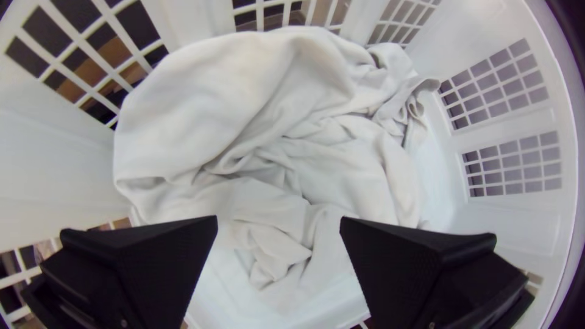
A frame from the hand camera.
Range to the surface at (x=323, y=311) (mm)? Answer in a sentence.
The range from the camera to the surface at (x=323, y=311) is 201 mm.
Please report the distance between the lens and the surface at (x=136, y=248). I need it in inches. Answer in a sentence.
Looking through the camera, the surface at (x=136, y=248) is about 1.8 in away.
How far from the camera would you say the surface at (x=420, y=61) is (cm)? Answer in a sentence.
In camera coordinates, the surface at (x=420, y=61) has a depth of 22.7 cm.
